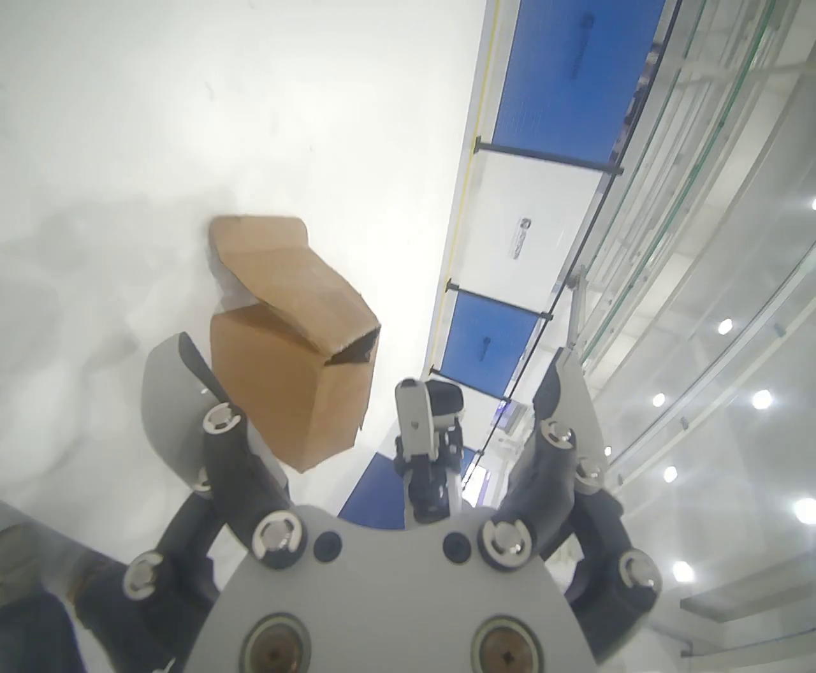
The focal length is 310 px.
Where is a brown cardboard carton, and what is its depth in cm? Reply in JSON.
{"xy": [293, 358], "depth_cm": 16.8}
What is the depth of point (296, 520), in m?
0.060
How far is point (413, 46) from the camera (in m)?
0.267
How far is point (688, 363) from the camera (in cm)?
421.6
